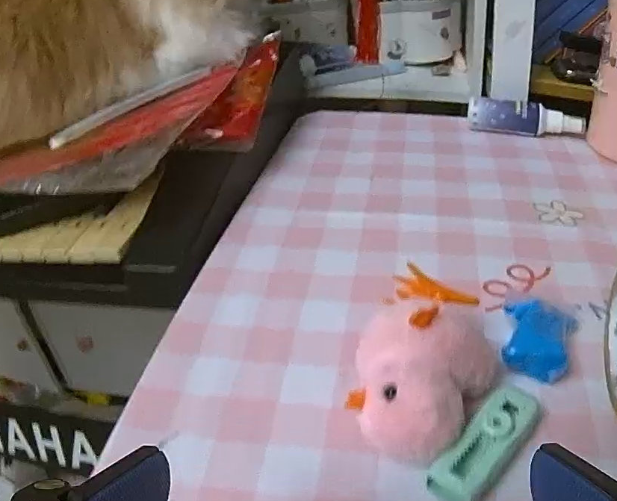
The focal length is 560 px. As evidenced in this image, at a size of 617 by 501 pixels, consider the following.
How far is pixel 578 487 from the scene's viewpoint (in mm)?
102

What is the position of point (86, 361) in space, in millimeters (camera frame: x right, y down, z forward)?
(-458, 215, 1067)

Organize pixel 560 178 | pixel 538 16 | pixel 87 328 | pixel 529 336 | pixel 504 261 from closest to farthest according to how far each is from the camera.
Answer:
pixel 529 336 → pixel 504 261 → pixel 560 178 → pixel 538 16 → pixel 87 328

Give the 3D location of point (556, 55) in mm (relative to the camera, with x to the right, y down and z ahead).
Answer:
(277, -231, 571)

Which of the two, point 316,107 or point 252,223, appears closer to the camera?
point 252,223

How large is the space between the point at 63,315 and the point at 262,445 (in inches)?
34.23

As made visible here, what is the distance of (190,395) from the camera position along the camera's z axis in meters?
0.279

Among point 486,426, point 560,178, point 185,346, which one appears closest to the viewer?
point 486,426

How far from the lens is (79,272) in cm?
38.7

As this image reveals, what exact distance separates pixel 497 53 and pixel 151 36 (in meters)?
0.332

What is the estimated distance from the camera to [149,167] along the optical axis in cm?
34.6

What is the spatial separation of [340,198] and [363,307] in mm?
129

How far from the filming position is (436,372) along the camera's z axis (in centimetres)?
22.4

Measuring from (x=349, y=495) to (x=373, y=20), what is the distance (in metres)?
0.452

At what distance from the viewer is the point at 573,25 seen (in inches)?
21.46

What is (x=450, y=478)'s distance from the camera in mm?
211

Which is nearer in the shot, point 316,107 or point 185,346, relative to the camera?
point 185,346

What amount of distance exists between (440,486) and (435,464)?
0.39 inches

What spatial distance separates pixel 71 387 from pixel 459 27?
3.381ft

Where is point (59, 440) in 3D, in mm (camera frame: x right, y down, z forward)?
(-380, 273, 747)

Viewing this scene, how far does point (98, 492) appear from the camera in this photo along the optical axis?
9.7 centimetres

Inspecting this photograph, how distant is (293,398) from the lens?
27.3cm

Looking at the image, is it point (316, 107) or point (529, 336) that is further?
point (316, 107)
